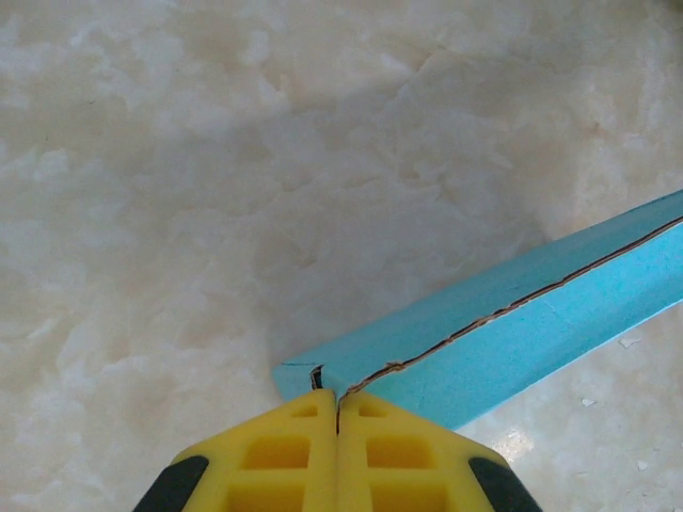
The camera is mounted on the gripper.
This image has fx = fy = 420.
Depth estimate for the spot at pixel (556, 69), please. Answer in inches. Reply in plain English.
Approximately 12.1 inches.

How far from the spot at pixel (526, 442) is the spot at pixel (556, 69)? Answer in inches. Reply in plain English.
My estimate is 10.3 inches.

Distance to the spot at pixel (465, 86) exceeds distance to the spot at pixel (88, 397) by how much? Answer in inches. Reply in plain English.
My estimate is 3.1 inches.

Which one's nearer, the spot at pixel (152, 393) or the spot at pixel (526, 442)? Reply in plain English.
That would be the spot at pixel (152, 393).

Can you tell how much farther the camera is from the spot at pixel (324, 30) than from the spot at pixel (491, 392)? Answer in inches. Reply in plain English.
It's 6.4 inches farther away.

